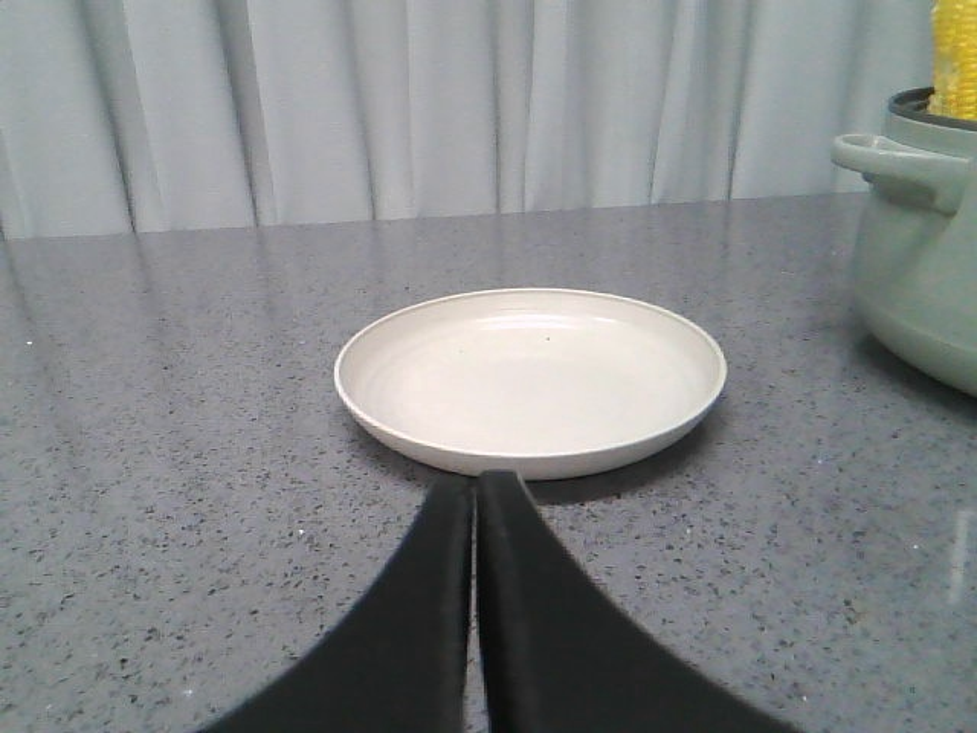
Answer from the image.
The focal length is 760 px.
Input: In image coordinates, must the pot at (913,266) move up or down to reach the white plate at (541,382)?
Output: Down
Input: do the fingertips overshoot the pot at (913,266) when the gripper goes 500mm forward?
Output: Yes
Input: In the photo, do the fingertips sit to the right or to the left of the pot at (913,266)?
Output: Left
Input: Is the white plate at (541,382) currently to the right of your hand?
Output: Yes
